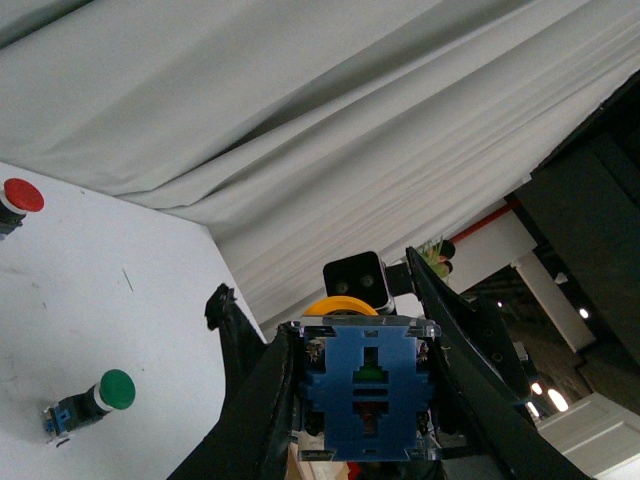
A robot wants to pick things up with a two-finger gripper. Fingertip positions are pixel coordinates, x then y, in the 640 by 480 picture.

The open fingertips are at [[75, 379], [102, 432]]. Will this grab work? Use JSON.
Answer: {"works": true}

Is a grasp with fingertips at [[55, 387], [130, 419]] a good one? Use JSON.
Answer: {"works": true}

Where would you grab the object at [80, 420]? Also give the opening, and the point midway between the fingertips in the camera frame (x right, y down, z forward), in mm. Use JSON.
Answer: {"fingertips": [[80, 374], [110, 430]], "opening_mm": 59, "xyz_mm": [-208, 145, 364]}

